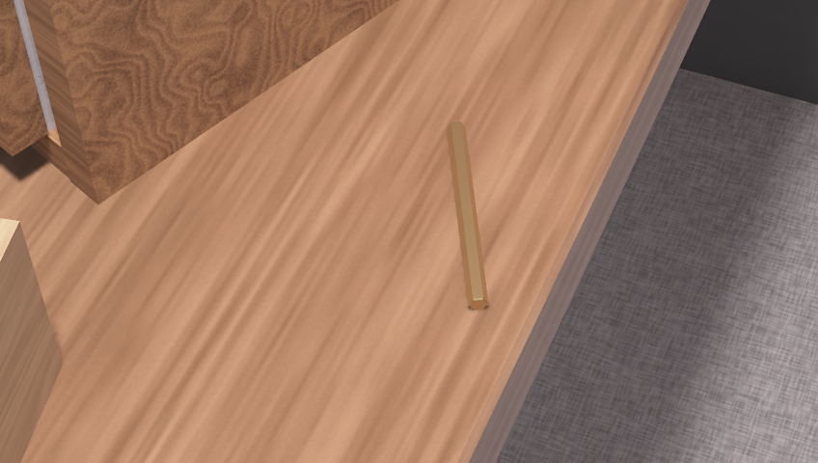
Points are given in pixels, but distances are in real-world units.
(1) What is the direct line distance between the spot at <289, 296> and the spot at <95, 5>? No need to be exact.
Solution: Approximately 9 cm.
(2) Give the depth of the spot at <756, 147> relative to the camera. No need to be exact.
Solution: The spot at <756, 147> sits about 142 cm away.
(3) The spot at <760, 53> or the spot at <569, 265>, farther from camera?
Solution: The spot at <760, 53> is further.
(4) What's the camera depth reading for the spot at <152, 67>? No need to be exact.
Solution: It's 45 cm away.
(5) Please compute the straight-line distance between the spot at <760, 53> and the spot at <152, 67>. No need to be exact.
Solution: About 106 cm apart.
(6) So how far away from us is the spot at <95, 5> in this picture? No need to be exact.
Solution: The spot at <95, 5> sits about 42 cm away.
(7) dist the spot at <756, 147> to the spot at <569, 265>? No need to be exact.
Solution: That's roughly 100 cm.
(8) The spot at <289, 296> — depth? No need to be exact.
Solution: It's 44 cm away.
